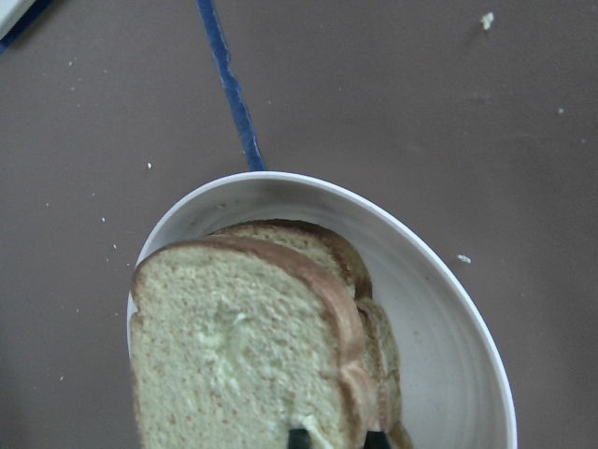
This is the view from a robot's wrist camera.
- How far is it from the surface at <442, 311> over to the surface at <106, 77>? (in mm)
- 235 mm
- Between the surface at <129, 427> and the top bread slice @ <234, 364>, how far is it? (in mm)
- 210 mm
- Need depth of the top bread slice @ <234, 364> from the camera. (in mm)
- 158 mm
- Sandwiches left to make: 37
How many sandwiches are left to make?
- 37 sandwiches
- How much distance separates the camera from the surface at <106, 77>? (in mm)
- 266 mm
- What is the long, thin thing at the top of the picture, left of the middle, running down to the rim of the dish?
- A blue line or strip
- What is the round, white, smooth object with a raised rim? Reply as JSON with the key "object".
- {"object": "bowl"}
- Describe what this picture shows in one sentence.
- Slices of brown-crusted bread are stacked in a white bowl on a dark surface with scattered crumbs and a blue line.
